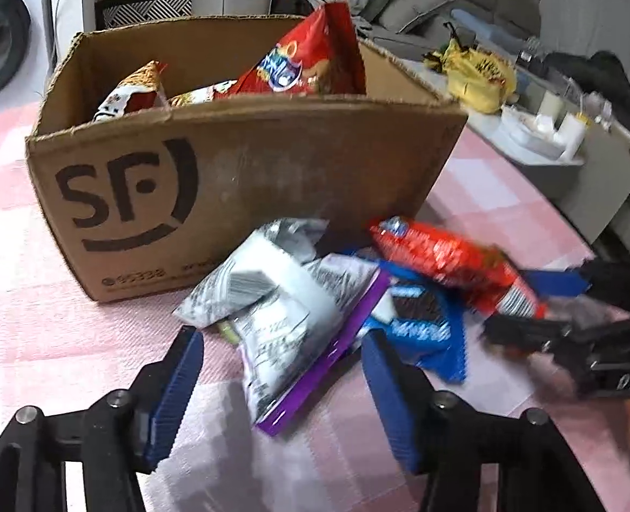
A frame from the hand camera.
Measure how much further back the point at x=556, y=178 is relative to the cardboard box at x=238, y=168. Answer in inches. 25.4
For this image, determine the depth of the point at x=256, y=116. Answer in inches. 3.9
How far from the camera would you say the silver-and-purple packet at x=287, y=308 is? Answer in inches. 4.8
